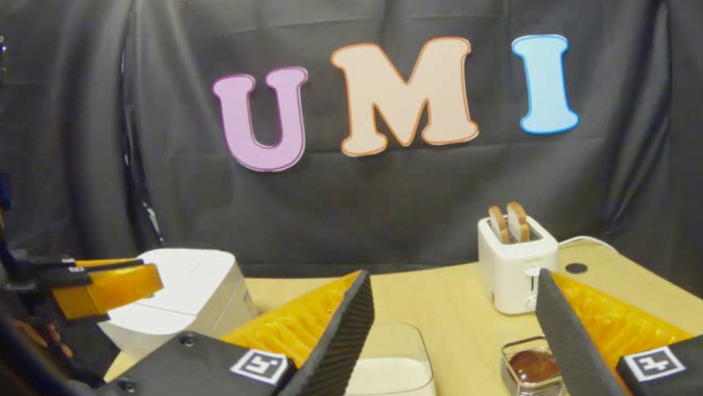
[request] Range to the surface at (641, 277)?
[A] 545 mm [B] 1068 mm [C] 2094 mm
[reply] [A] 545 mm
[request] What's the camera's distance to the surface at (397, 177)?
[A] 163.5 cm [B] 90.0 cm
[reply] [B] 90.0 cm
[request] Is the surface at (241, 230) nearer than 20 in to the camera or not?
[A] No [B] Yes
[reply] [A] No
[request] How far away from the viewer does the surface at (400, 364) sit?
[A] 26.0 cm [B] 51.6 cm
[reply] [B] 51.6 cm
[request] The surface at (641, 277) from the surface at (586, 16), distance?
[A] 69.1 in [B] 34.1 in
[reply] [B] 34.1 in
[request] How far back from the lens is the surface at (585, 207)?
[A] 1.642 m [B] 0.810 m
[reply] [B] 0.810 m
